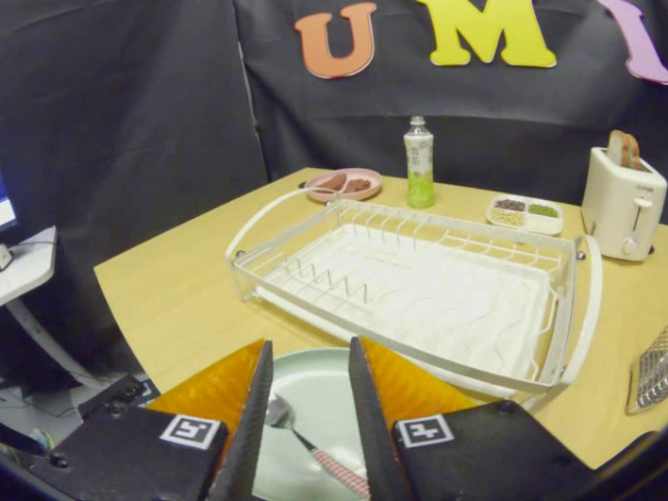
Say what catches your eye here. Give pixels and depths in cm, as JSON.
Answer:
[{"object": "dish rack", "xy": [419, 292], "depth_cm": 38.6}, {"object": "spoon", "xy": [314, 447], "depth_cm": 20.0}, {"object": "plate", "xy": [314, 404], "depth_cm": 24.6}]

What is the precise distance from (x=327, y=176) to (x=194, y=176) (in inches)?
18.06

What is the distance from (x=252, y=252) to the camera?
1.288ft

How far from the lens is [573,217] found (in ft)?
1.784

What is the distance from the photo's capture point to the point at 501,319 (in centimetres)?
31.7

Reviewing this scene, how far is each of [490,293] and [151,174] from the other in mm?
955

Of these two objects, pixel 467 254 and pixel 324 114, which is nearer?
pixel 467 254

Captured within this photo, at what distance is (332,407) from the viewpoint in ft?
0.792

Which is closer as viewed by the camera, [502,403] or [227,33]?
[502,403]

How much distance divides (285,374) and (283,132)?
1.027 m

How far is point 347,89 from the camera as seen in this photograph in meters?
0.823

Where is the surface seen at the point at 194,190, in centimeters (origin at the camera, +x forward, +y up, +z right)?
(93.6, 22.8, -47.1)

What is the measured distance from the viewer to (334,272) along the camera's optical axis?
45.1cm

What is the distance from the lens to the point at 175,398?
0.268ft

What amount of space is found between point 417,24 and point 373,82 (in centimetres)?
26.1

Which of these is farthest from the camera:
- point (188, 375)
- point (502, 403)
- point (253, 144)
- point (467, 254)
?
point (253, 144)

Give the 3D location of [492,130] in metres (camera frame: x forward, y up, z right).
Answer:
(0.653, 0.343, 0.419)

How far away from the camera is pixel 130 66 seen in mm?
592
